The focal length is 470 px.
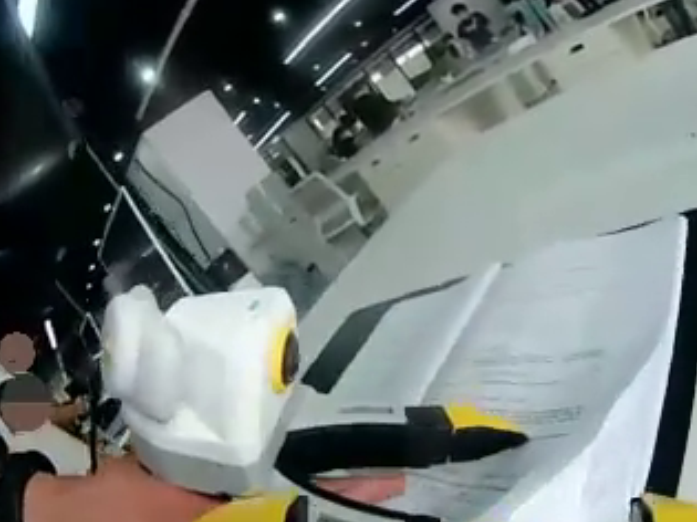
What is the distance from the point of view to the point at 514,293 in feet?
1.197

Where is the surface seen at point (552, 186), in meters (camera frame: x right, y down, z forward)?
(0.245, -0.095, 0.529)

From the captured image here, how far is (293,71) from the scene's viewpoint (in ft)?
17.069

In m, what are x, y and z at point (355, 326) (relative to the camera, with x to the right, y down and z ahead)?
(0.008, 0.085, 0.613)

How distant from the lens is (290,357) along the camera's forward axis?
0.183 meters

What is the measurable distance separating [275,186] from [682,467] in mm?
4084

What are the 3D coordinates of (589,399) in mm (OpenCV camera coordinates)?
(128, 74, 219)

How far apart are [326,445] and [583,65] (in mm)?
2381

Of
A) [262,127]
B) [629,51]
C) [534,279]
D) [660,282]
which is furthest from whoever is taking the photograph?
[262,127]

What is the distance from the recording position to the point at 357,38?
5194 mm

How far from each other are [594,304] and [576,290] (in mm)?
28

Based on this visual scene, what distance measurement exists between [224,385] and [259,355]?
1.7 centimetres

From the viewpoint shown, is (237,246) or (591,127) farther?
(237,246)

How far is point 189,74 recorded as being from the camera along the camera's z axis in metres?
4.668

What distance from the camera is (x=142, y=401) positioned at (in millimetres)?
151

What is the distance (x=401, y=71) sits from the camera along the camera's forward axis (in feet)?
16.528

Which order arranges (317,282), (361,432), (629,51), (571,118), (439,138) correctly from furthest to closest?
(317,282) > (439,138) > (629,51) > (571,118) > (361,432)

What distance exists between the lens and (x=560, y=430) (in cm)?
21.5

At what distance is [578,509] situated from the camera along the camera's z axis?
0.162 metres

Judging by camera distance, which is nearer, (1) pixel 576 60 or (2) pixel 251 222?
(1) pixel 576 60

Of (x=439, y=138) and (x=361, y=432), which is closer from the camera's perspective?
(x=361, y=432)

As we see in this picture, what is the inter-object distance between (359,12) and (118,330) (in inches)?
227.90

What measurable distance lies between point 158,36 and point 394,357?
4.173 meters
